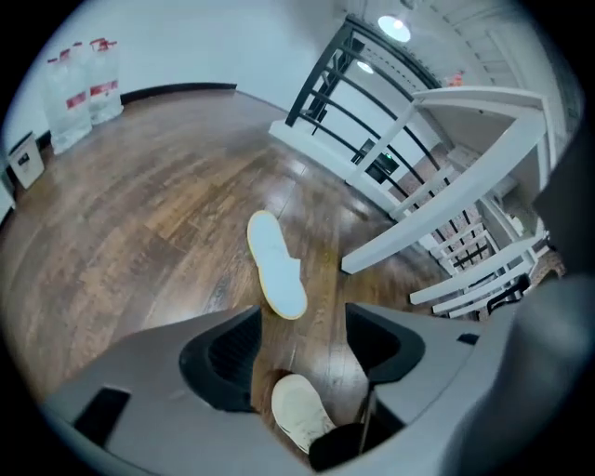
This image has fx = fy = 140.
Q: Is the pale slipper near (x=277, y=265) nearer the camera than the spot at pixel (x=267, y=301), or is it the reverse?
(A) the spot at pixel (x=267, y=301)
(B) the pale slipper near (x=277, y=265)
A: (A) the spot at pixel (x=267, y=301)
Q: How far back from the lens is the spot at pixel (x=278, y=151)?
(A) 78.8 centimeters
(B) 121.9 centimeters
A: (A) 78.8 centimeters
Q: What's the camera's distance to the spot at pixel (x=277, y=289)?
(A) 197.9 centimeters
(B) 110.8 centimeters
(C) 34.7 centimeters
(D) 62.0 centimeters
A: (C) 34.7 centimeters
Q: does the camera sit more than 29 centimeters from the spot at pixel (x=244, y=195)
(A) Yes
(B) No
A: (A) Yes
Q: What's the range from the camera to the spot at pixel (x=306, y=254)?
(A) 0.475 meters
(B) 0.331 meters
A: (A) 0.475 meters
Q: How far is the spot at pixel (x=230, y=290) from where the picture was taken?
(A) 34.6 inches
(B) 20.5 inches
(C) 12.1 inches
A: (C) 12.1 inches
